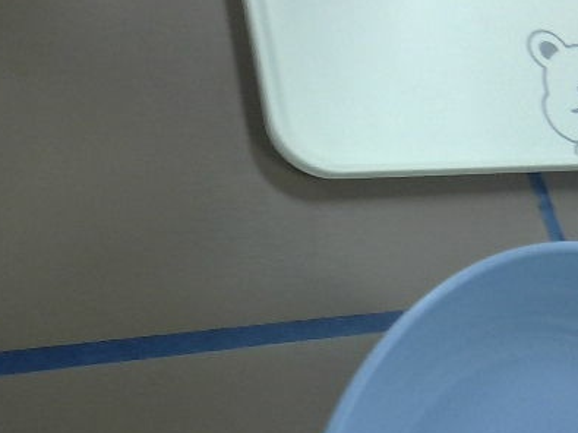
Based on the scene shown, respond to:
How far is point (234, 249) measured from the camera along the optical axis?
312mm

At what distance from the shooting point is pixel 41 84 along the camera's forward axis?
0.316 m

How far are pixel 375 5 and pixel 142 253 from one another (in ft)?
0.666

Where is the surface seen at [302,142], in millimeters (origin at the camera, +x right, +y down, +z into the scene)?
(6, -36, 343)

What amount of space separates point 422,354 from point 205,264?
0.462 feet

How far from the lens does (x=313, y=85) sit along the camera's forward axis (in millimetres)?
361

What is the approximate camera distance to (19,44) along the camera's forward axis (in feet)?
1.057

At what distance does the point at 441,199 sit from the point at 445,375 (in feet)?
0.585

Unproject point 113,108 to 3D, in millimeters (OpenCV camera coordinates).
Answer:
(-83, -51, 322)

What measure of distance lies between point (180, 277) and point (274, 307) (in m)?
0.044

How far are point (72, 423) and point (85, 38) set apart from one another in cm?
18.6

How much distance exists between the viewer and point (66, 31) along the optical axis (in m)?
0.333

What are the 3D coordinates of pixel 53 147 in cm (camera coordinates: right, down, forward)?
(-10.7, -3.2, 30.5)

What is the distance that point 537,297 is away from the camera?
0.663 feet

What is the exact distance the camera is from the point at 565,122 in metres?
0.405

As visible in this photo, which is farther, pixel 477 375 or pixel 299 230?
pixel 299 230

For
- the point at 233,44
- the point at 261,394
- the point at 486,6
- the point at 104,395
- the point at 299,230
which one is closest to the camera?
the point at 104,395

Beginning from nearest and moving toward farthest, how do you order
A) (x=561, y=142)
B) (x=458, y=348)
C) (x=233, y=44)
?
(x=458, y=348) → (x=233, y=44) → (x=561, y=142)

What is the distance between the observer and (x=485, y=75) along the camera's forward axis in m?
0.401

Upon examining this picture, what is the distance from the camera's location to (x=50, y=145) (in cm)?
30.4

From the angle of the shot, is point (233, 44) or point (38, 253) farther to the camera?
point (233, 44)

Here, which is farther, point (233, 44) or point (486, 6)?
point (486, 6)

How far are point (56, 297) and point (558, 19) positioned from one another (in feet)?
1.128
